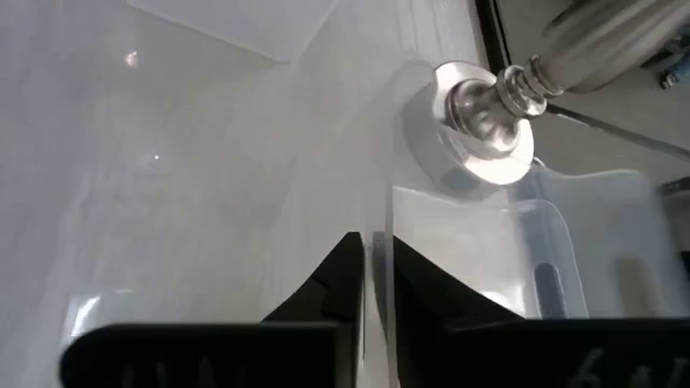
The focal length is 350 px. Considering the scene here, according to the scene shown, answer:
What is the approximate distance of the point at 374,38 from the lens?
1.130 feet

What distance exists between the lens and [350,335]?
1.93 inches

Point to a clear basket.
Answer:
(539,269)

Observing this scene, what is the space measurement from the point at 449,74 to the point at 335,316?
11.83 inches

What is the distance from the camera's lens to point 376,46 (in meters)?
0.34

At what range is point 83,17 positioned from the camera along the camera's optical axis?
9.11 inches

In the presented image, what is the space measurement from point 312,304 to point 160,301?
0.550 feet

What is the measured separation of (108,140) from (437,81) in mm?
253

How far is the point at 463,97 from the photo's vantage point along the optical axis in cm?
30.2

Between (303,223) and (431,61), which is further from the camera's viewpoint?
(431,61)

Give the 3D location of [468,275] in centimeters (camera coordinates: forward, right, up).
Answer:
(29.5, 10.5, -6.9)

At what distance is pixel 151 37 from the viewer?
24.7 cm

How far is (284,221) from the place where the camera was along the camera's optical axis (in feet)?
0.79

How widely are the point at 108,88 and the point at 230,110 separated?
0.07m

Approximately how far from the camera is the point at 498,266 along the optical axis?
1.026 feet

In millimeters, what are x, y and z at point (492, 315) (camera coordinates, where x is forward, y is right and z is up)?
(61, 26, -21)

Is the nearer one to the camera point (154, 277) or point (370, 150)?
point (154, 277)

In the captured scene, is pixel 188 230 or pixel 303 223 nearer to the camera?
pixel 188 230
